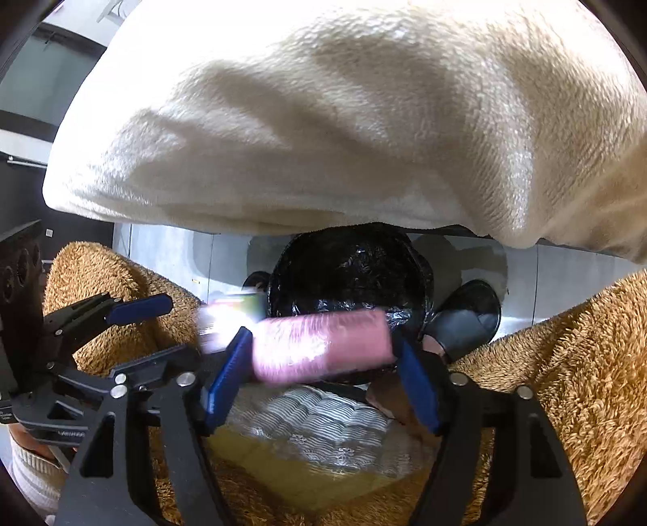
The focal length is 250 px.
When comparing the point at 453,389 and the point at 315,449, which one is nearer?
the point at 453,389

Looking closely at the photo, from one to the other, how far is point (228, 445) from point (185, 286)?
0.615 m

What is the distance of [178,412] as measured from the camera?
5.5 centimetres

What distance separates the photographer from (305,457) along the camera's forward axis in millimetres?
211

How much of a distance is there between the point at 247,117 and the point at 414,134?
0.048m

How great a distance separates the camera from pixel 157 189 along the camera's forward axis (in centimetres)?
11.2

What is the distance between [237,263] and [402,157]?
0.599 metres

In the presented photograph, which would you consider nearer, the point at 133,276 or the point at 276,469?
the point at 276,469

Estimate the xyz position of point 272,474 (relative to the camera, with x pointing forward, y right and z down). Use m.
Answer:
(0.177, -0.047, 0.201)

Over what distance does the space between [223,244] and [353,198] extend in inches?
23.51

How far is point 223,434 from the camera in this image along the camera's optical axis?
0.216 meters

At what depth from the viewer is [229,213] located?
0.152m

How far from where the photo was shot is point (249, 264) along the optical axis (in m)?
0.603

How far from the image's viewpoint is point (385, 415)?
1.016ft

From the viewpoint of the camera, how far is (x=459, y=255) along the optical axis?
41.7 centimetres

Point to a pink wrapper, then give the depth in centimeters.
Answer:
(319, 348), 9.3 centimeters

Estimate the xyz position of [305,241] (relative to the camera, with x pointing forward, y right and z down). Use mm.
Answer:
(397, -24, -44)

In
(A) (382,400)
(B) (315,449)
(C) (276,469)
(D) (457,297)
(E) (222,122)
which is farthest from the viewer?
(D) (457,297)
